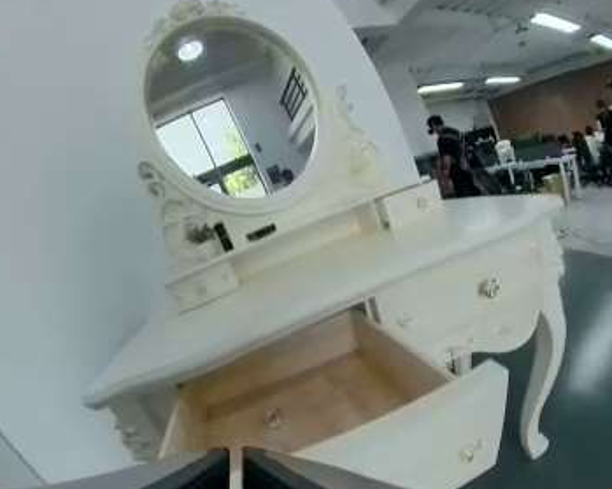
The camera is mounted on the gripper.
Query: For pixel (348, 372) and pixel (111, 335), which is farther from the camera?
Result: pixel (111, 335)
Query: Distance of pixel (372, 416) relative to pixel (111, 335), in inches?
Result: 30.7 inches
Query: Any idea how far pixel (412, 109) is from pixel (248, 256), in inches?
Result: 211.7 inches
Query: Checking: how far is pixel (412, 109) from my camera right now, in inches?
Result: 193.0 inches
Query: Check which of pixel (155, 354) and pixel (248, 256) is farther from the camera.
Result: pixel (248, 256)
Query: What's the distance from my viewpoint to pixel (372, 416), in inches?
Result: 11.4 inches
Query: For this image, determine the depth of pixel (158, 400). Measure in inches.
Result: 13.0 inches
